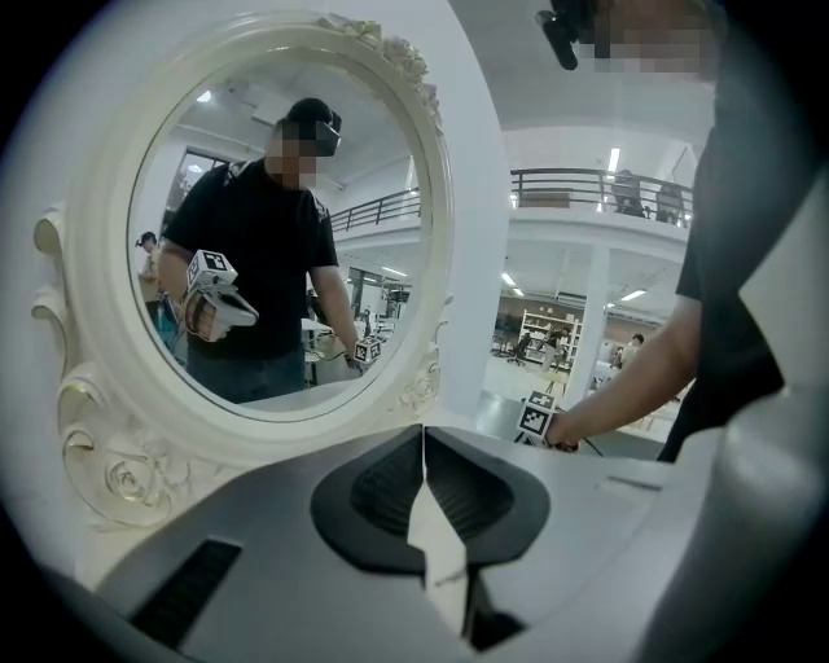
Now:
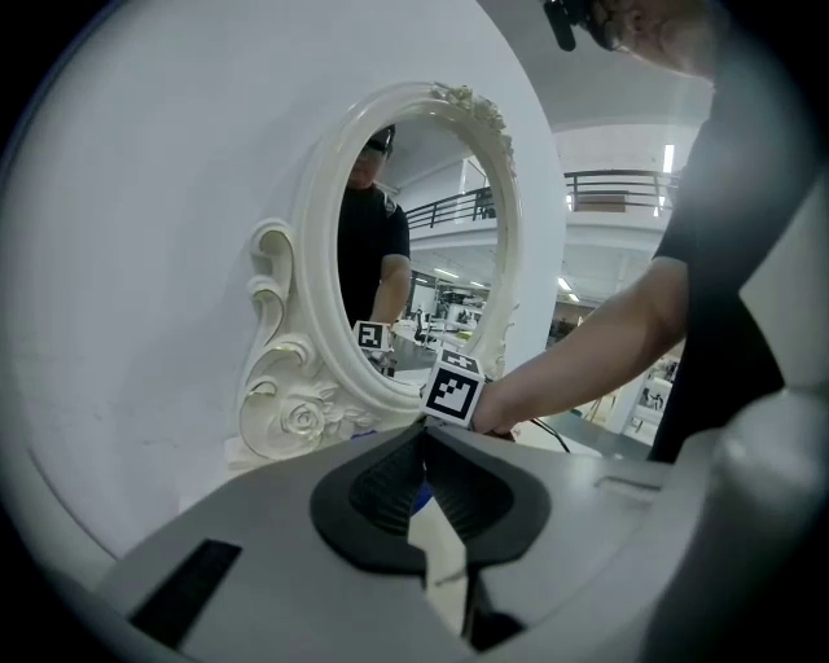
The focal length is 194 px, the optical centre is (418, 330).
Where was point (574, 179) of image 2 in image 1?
[520, 176]
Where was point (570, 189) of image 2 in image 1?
[515, 186]
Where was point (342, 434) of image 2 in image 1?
[198, 496]
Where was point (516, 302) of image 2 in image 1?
[447, 295]
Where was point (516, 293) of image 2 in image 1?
[447, 283]
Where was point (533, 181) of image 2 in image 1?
[470, 156]
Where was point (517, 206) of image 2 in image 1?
[444, 173]
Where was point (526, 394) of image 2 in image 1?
moved
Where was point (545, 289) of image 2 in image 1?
[488, 281]
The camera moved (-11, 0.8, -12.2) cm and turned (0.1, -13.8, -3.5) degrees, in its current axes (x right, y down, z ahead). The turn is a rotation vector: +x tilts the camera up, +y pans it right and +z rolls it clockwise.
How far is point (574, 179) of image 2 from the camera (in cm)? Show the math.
Same point in image 1: (520, 176)
Lens distortion: too large to triangulate
Depth by eye: about 225.3 cm
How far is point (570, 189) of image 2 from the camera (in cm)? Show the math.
Same point in image 1: (515, 186)
Lens distortion: too large to triangulate
Depth by eye: about 235.0 cm
